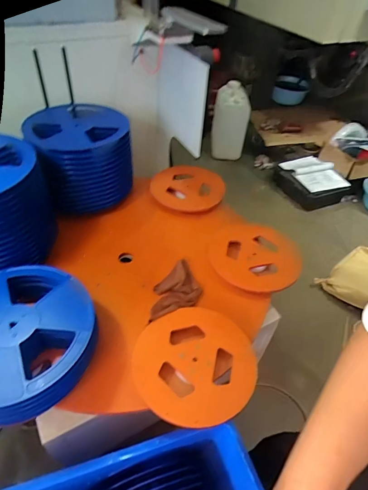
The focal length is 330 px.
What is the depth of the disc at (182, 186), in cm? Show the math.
Edges: (149, 189), (225, 189)
Physical span ≈ 27.6 cm
Span in the image = 225 - 149 = 76 px
Distance = focal length * physical span / span in the image = 330 * 27.6 / 76 = 119.8 cm
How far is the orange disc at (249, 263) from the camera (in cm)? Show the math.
Edges: (209, 259), (301, 260)
Physical span ≈ 28.1 cm
Span in the image = sqrt((301 - 209)^2 + (260 - 259)^2) = 92 px
Distance = focal length * physical span / span in the image = 330 * 28.1 / 92 = 100.8 cm
